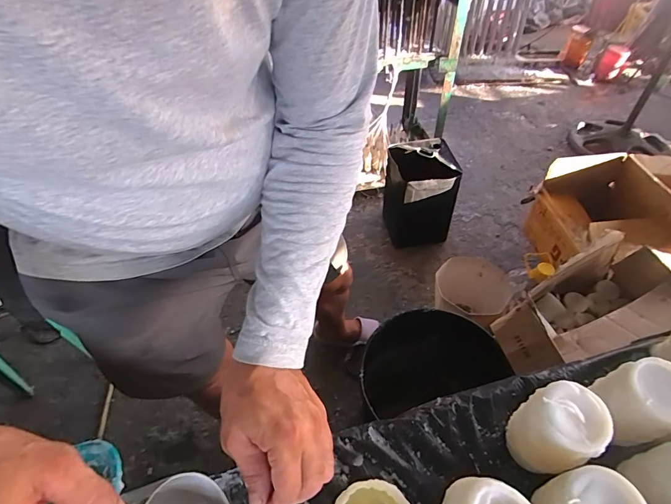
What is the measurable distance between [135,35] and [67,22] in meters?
0.028

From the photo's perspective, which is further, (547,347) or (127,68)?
(547,347)

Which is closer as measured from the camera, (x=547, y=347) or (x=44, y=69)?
(x=44, y=69)

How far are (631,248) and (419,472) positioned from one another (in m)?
0.936

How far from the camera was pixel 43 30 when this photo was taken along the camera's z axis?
0.165 m

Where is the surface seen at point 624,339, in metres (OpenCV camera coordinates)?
(0.601, 0.182, 0.765)

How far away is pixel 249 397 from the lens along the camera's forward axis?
31.0 cm

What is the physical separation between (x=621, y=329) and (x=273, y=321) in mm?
804

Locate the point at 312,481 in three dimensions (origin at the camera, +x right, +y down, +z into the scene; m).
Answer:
(-0.018, 0.183, 0.307)

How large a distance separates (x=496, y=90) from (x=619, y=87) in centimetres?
63.9

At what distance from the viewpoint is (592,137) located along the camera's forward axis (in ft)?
5.589

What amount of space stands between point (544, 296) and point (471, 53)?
172.7 cm

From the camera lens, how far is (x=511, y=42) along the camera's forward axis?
2.057m

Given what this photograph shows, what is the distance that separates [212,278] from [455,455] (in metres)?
0.356

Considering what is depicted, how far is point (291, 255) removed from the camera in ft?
1.143

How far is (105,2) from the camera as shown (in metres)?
0.170

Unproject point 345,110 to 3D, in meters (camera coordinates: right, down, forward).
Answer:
(0.010, -0.128, 0.336)

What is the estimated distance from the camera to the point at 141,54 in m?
0.195

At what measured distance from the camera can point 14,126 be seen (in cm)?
19.3

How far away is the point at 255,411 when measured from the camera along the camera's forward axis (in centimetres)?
30.2

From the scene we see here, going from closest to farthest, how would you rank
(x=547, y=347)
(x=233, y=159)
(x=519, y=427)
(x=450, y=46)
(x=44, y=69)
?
(x=44, y=69) < (x=233, y=159) < (x=519, y=427) < (x=547, y=347) < (x=450, y=46)

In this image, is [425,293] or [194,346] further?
[425,293]

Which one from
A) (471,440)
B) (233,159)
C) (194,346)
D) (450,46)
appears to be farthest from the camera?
(450,46)
